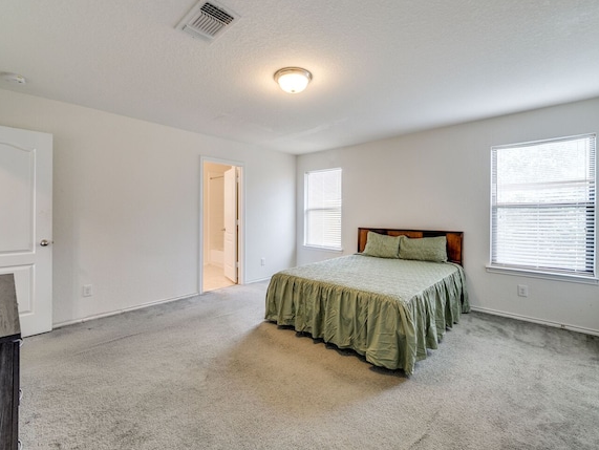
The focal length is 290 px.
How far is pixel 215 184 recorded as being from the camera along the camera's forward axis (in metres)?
6.74

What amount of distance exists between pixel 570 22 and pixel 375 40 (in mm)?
1166

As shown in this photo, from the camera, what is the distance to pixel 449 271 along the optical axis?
10.8 ft

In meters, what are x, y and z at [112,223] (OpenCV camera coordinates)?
(-2.23, -0.02, 3.41)

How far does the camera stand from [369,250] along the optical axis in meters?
4.21

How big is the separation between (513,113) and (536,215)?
120cm

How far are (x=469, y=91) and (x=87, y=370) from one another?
4.08 m

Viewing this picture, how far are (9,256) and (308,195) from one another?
4.25 meters

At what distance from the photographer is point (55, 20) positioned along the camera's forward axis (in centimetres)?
172

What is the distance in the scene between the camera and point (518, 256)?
3375mm

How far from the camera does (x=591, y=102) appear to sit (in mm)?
2879

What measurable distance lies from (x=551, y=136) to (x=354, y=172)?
8.28 feet

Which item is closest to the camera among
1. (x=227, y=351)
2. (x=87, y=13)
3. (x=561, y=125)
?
(x=87, y=13)

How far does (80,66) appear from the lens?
2267 millimetres

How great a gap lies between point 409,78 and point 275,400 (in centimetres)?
272

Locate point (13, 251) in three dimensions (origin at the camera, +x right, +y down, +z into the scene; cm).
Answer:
(-269, 24, 269)

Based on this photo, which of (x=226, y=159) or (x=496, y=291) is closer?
(x=496, y=291)

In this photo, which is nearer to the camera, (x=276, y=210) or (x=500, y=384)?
(x=500, y=384)

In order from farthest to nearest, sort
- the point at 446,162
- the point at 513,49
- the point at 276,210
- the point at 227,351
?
1. the point at 276,210
2. the point at 446,162
3. the point at 227,351
4. the point at 513,49

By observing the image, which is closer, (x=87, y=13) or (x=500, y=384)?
(x=87, y=13)

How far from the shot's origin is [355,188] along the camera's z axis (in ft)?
15.9

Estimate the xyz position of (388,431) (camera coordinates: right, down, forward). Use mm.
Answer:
(505, 1169, 1657)

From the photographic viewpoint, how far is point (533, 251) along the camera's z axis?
326 centimetres
